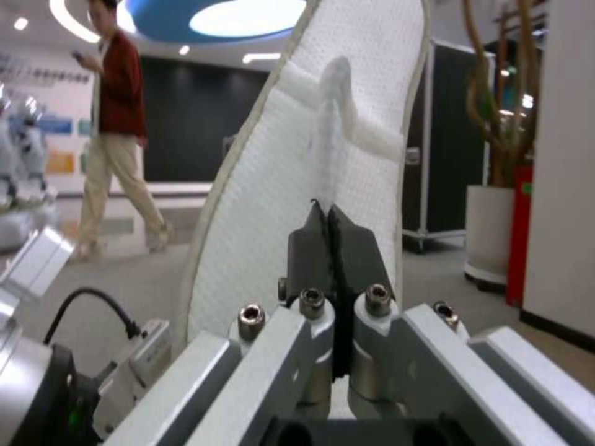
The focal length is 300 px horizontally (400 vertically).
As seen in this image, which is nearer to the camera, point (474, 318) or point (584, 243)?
point (584, 243)

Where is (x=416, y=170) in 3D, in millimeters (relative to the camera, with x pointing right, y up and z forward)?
(975, 323, 2427)

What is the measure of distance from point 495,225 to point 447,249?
987 mm

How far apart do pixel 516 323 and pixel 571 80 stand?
2.699 feet

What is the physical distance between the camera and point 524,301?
1403 mm

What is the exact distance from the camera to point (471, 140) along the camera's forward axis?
2.534m

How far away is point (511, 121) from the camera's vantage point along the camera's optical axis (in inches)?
69.11

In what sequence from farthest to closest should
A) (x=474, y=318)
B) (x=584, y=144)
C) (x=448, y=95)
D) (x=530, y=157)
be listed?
1. (x=448, y=95)
2. (x=530, y=157)
3. (x=474, y=318)
4. (x=584, y=144)

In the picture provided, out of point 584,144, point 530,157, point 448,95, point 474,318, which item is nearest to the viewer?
point 584,144

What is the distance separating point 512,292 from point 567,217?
0.453 m

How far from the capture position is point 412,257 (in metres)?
2.492

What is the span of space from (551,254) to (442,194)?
1.221 metres

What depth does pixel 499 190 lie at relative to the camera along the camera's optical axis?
1665mm

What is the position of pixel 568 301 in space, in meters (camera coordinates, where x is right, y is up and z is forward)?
(1.150, -0.252, 1.245)

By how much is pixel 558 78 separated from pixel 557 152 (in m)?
0.238

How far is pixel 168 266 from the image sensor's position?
7.044ft

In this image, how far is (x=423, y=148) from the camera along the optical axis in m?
2.350

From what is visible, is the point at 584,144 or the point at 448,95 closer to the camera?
the point at 584,144

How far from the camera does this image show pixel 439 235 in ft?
8.078

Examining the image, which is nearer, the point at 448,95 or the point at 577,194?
the point at 577,194

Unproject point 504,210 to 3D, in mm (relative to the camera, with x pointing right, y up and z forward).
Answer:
(1172, 52, 1670)

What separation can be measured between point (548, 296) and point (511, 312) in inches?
7.70

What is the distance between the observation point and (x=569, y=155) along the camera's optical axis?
48.51 inches
